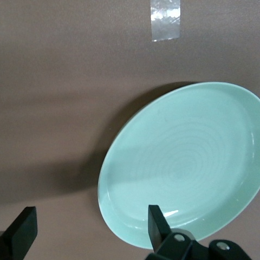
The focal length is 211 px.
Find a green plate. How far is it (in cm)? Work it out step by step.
Position in the image: (186, 162)
Opposite edges: (116, 235), (255, 96)
Apparent span = √((255 - 116)² + (235 - 96)²) = 197 px
True span ≈ 18.7 cm
Depth = focal length × true span / apparent span = 211 × 18.7 / 197 = 20.0 cm
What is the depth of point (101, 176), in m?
0.186
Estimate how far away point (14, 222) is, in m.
0.128
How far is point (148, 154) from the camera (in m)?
0.200
